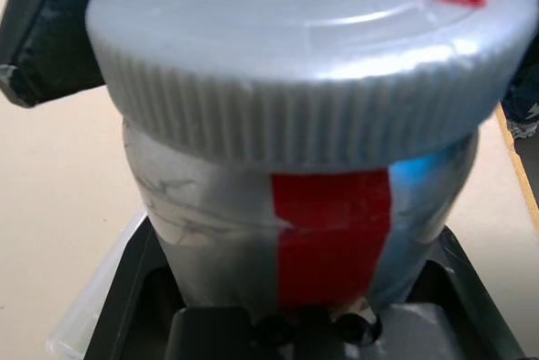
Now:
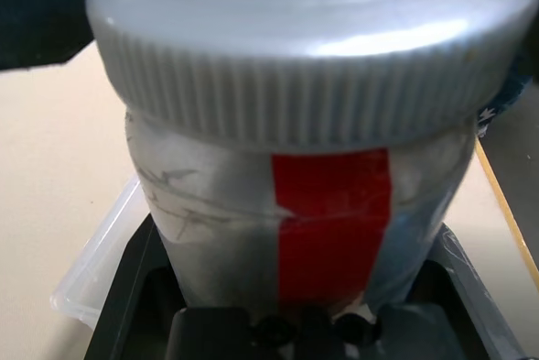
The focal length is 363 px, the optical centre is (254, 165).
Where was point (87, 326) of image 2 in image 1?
hidden
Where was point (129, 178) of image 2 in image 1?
hidden
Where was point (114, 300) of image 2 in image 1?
on the gripper
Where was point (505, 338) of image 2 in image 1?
on the gripper
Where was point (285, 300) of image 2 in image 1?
on the gripper
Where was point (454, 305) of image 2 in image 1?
on the gripper
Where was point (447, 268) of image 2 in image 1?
on the gripper
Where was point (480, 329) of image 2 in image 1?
on the gripper
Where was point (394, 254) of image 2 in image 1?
on the gripper
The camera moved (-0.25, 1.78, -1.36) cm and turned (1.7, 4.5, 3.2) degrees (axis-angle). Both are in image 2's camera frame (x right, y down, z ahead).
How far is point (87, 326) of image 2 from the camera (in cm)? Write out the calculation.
In image 1: hidden, so can't triangulate
Estimated depth ≈ 18.8 cm
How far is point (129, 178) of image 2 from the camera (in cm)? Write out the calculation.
In image 1: hidden, so can't triangulate
Estimated depth ≈ 26.9 cm
